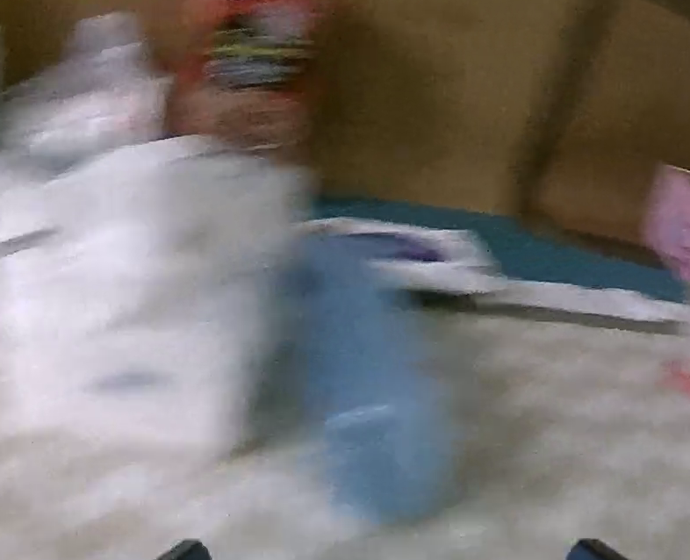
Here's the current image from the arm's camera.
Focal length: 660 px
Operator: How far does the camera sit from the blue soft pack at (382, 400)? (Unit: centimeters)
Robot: 18 centimetres
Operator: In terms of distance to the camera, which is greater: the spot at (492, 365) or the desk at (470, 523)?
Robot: The spot at (492, 365)
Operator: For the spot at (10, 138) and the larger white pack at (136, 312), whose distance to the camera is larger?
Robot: The spot at (10, 138)
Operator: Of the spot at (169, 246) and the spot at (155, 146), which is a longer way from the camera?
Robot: The spot at (155, 146)
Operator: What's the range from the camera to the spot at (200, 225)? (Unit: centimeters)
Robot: 23 centimetres
